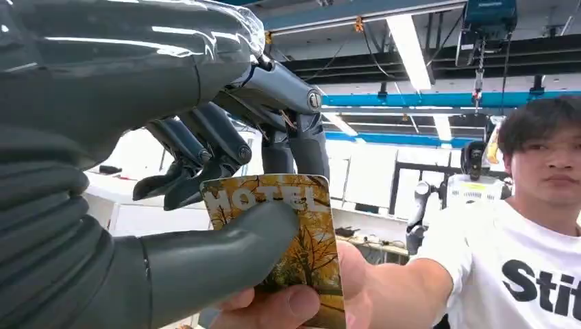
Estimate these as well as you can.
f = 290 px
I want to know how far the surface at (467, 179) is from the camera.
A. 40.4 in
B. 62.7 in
B.
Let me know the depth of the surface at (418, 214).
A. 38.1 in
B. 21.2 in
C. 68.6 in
C.
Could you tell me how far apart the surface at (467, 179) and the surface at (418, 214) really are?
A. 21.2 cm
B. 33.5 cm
B.
